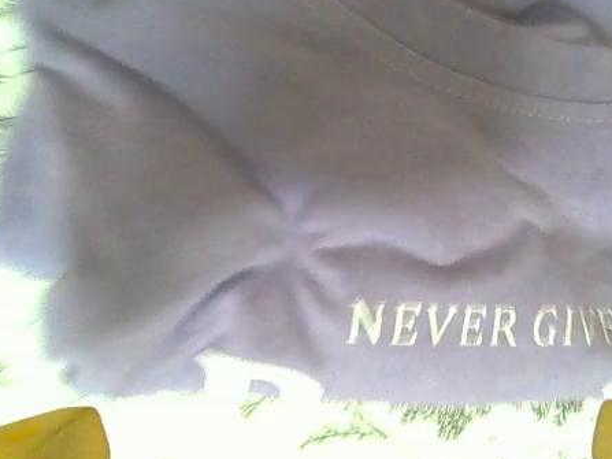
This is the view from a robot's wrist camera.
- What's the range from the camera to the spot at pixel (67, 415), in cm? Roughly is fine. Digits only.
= 9
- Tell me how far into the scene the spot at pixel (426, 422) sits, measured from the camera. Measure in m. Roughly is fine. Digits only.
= 0.20
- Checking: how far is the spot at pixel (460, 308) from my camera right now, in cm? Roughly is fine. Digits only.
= 15
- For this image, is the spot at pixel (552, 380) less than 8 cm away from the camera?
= nope
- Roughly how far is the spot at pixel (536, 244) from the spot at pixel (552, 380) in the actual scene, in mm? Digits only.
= 43
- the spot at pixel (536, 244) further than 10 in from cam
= nope
